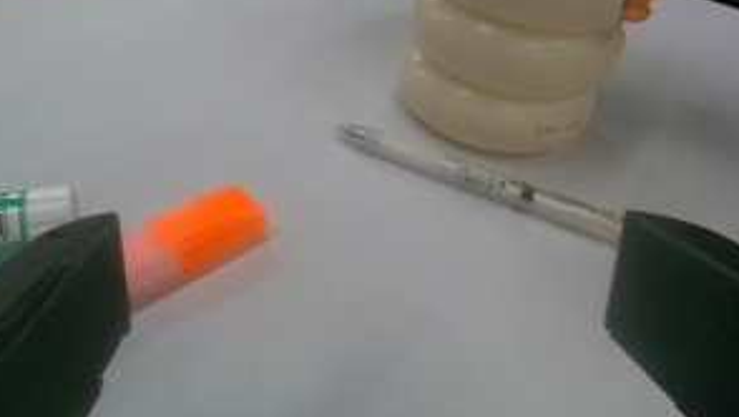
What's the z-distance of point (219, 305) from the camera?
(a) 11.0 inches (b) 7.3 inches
b
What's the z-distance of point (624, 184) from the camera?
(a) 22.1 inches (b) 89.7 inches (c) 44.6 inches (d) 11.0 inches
d
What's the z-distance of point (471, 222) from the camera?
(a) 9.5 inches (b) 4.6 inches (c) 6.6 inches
a
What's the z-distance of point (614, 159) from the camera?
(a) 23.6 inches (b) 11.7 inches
b
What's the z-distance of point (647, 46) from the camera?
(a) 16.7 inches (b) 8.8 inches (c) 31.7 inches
a
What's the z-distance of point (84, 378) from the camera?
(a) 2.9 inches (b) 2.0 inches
a
